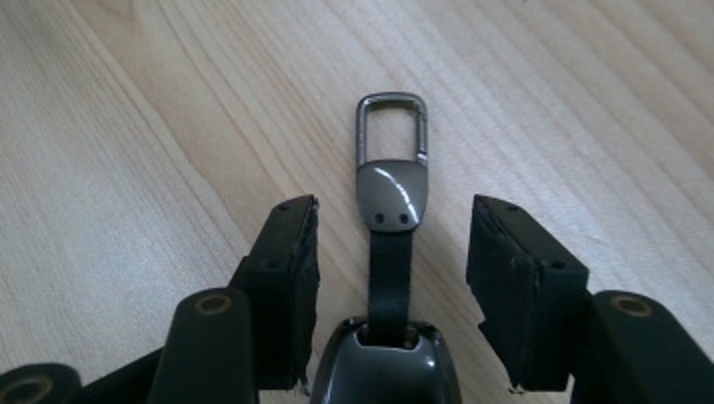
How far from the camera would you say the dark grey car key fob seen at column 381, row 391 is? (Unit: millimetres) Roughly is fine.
107

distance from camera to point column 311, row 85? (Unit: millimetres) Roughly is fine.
139

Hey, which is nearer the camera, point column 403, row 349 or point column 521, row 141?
point column 403, row 349

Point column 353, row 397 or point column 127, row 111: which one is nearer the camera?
point column 353, row 397

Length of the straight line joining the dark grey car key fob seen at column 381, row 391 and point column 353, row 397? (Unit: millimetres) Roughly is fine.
7

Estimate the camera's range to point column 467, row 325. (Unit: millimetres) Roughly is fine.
124

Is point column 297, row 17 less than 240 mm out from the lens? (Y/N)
Y

